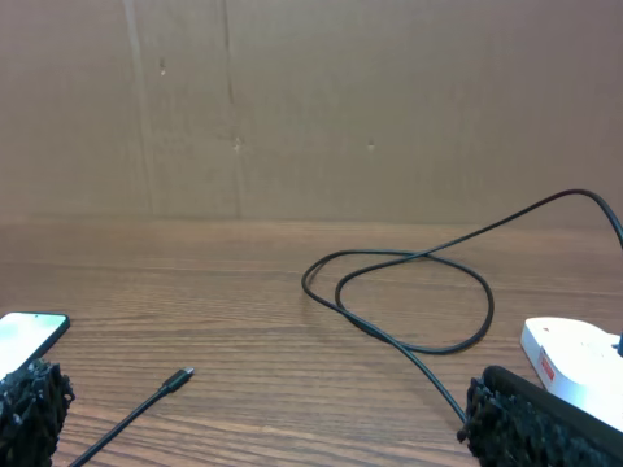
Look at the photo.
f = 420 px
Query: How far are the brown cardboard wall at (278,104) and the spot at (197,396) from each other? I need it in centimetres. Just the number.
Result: 39.8
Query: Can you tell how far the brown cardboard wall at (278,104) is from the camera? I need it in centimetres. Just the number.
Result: 57.8
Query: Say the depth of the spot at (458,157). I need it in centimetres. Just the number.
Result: 58.6
